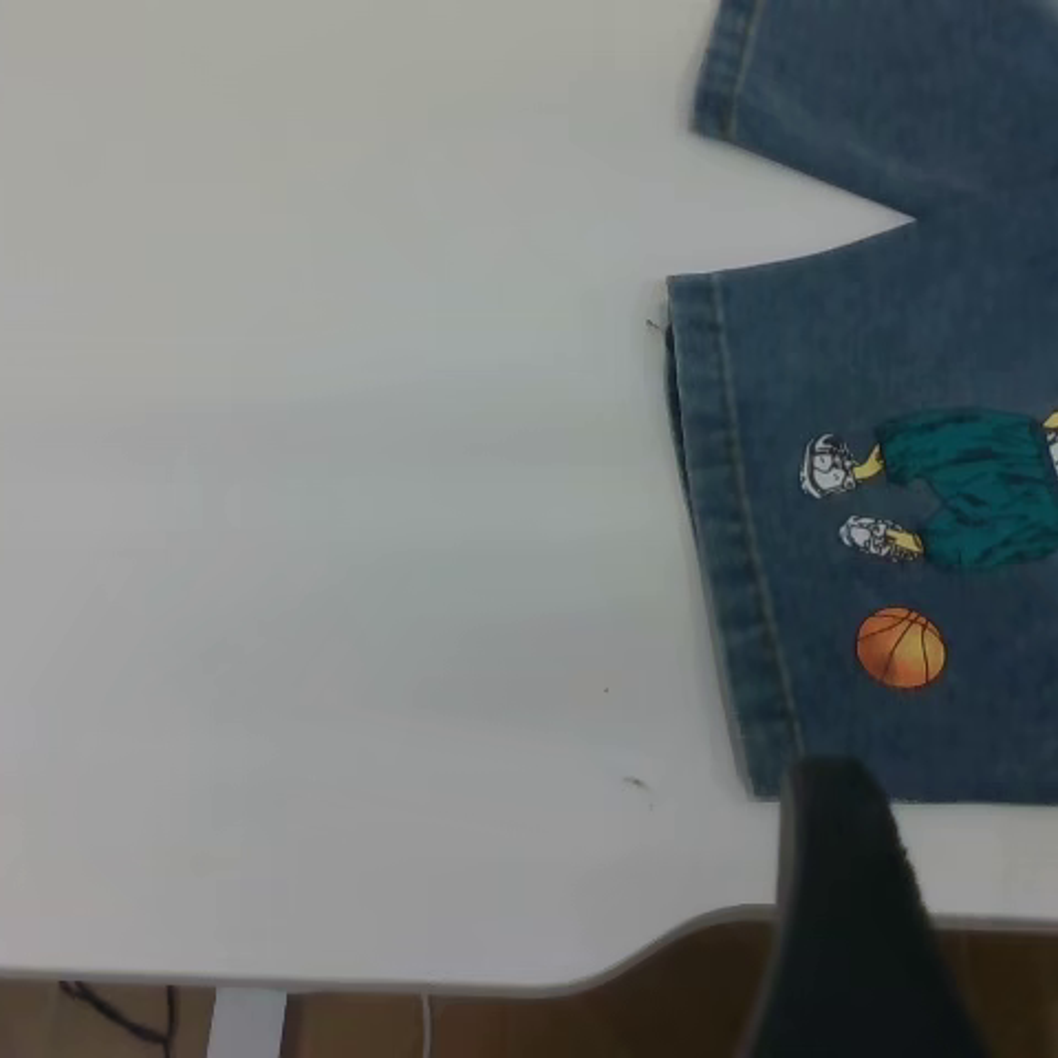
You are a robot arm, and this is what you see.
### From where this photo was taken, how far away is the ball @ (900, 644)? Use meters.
0.429 m

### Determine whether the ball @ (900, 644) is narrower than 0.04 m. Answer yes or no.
yes

